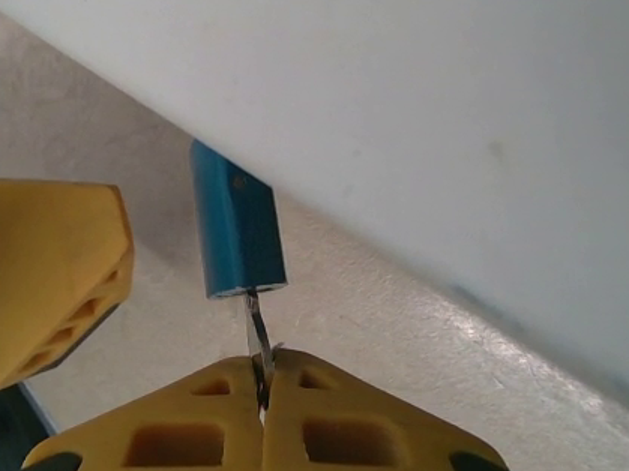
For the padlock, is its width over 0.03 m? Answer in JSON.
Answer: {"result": false}
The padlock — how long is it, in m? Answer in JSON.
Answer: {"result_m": 0.019}
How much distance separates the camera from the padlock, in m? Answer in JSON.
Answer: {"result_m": 0.085}
